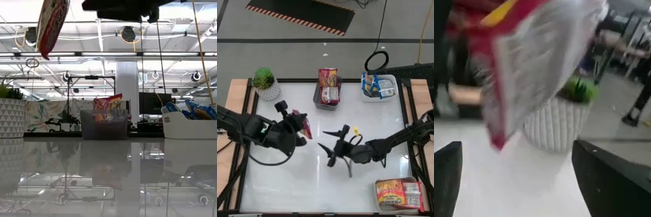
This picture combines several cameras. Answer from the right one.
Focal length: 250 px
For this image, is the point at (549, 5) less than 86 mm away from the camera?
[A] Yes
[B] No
B
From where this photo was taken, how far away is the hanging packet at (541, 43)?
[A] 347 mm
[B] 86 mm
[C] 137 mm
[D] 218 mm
C
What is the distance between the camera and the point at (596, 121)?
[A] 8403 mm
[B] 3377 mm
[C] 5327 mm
B
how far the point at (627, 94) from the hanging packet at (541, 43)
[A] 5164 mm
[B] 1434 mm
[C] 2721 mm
A
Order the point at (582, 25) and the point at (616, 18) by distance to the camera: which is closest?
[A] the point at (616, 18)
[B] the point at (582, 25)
B
